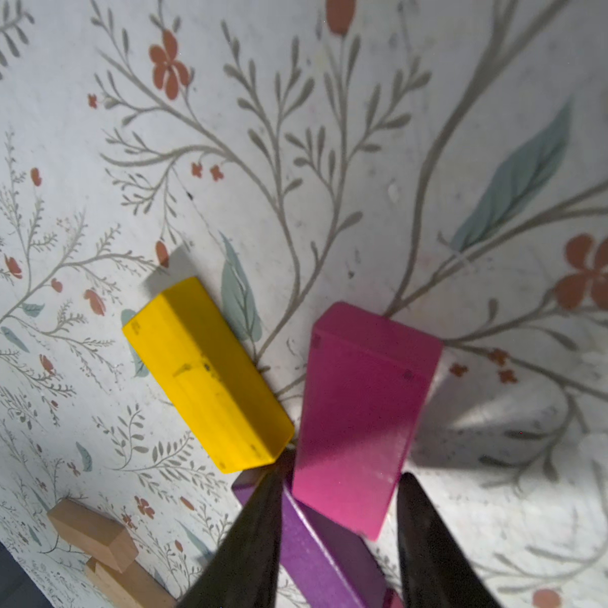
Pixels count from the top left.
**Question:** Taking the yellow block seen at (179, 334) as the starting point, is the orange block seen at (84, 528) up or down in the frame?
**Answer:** down

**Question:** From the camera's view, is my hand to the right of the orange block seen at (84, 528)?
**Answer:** yes

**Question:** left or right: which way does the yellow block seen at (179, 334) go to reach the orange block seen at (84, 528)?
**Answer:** left

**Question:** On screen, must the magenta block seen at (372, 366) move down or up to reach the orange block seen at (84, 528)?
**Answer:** down

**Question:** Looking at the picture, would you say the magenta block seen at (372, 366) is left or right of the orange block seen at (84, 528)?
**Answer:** right

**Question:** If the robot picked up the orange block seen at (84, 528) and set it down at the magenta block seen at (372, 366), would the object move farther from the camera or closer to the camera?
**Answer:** closer

